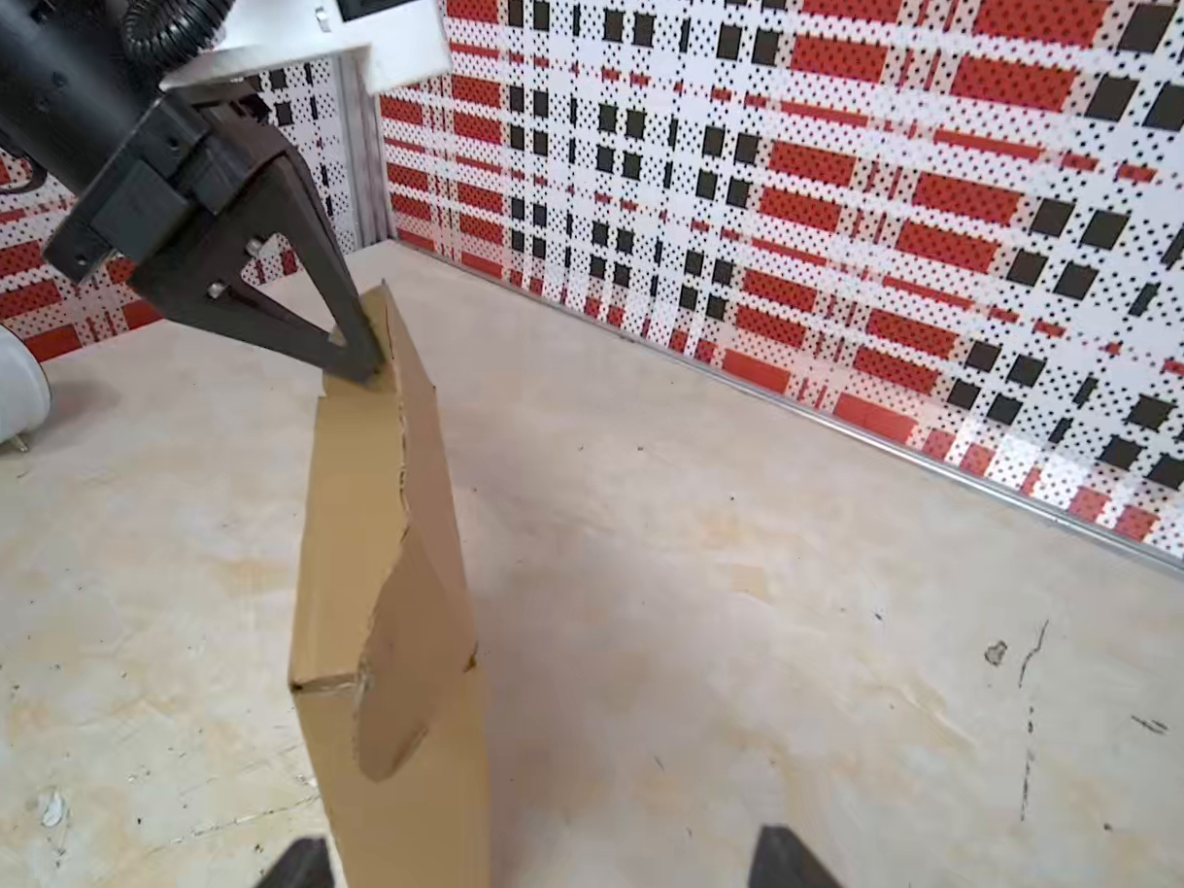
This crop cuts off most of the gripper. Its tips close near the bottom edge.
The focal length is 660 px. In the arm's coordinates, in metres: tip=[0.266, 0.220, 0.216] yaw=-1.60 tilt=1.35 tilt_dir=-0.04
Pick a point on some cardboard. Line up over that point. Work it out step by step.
Cardboard: pixel (382, 658)
Spot straight below the gripper: below the picture
Error right in the picture ≈ -0.033 m
Error up in the picture ≈ 0.053 m
Picture right, in the arm's axes = (cos(yaw), sin(yaw)) = (cos(-1.60), sin(-1.60)) = (-0.029, -1.000)
Picture up, in the arm's axes = (-sin(yaw), cos(yaw)) = (1.000, -0.029)
Move = error right * picture right + error up * picture up = -0.033 * (-0.029, -1.000) + 0.053 * (1.000, -0.029) = (0.054, 0.031) m
Goal = tip + move = (0.266, 0.220) + (0.054, 0.031) = (0.320, 0.251) m
Distance to move = sqrt(0.054^2 + 0.031^2) = 0.062 m
Lined up before moving (within 0.02 m)? 0.062 >= 0.02, so no
